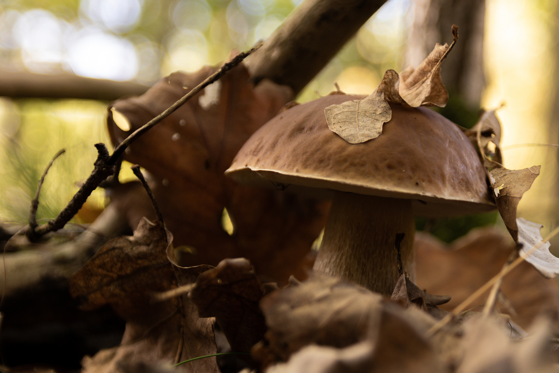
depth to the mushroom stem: 188 millimeters.
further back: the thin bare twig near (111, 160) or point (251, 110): Point (251, 110).
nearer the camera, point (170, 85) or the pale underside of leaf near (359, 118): The pale underside of leaf near (359, 118).
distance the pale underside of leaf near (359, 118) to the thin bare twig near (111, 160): 111 millimeters.
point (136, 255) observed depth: 160 millimeters.
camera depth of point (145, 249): 160 millimeters.
